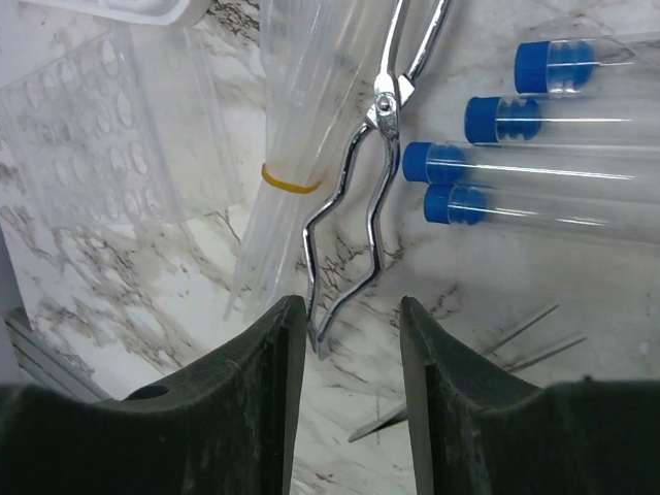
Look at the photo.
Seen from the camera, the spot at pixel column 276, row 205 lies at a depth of 7.7 inches.
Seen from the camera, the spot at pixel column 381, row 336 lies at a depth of 7.3 inches.
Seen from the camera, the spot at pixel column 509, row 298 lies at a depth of 5.7 inches.
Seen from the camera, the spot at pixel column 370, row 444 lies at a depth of 8.3 inches.
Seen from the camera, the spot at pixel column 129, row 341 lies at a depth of 13.3 inches.
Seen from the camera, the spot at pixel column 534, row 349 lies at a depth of 5.7 inches.
